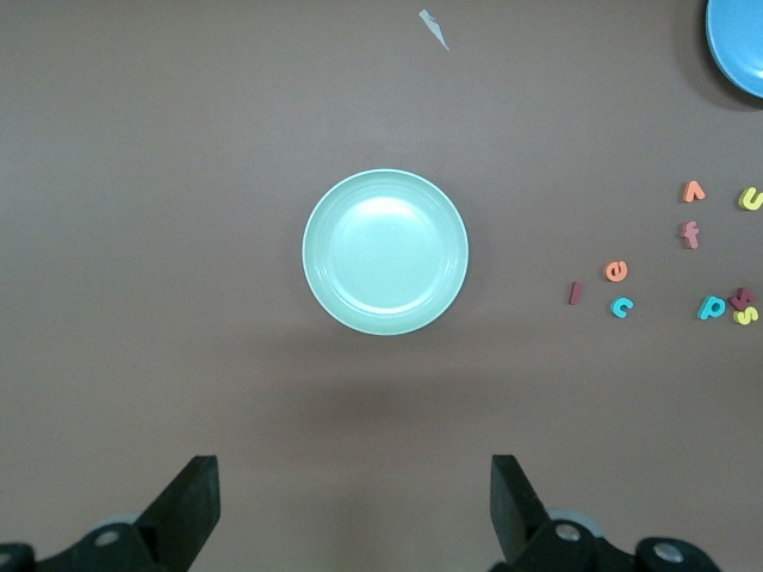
Hey, how wide's the plate at x=385, y=244 in cm? Say it as you would aloud.
Twenty centimetres.

